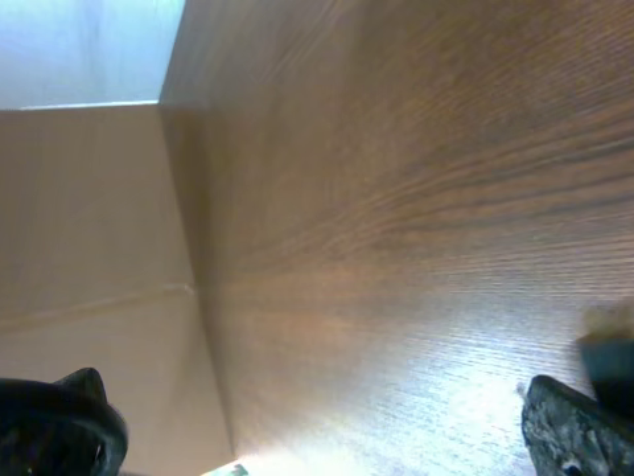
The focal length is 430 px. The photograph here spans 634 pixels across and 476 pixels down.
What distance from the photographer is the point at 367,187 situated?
12.45 inches

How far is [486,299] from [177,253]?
79.2cm

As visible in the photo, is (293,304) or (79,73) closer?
(293,304)

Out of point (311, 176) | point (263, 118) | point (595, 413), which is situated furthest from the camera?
point (263, 118)

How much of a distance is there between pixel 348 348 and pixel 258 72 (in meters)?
0.296

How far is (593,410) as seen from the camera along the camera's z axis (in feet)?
0.246

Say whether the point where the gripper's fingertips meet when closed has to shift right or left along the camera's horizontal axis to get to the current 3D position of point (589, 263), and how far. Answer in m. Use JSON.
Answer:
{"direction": "right", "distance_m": 0.117}

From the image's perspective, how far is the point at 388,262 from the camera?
31.1cm

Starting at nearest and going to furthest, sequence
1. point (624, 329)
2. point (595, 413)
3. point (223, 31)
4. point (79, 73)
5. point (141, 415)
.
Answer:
1. point (595, 413)
2. point (624, 329)
3. point (223, 31)
4. point (79, 73)
5. point (141, 415)

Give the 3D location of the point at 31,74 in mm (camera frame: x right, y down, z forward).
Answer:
(-495, -282, 736)

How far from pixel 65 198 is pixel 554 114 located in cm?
89.8

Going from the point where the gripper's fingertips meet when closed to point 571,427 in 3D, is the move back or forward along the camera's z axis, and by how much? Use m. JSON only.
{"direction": "back", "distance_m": 0.017}

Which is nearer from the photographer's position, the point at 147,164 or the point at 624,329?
the point at 624,329

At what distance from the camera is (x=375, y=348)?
34.7 cm

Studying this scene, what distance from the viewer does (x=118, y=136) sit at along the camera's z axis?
90.5 centimetres

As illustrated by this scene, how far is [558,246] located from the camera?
19.4 cm

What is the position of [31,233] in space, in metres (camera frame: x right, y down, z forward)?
(-0.548, -0.009, 0.818)

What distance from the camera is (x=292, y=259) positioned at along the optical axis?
0.461 meters

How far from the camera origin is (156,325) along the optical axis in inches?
35.05

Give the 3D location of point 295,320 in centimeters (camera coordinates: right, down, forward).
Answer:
(-2.5, 9.4, 48.8)

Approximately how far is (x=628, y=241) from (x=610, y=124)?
0.046 m

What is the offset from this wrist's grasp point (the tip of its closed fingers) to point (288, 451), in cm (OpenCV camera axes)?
(-4.0, 26.3, 50.2)

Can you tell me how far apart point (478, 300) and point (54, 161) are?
0.883 metres

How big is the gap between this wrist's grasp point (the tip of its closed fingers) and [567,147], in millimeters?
156

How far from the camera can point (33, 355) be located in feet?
2.605

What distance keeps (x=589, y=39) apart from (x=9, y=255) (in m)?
0.938

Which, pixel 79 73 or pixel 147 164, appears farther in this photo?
pixel 147 164
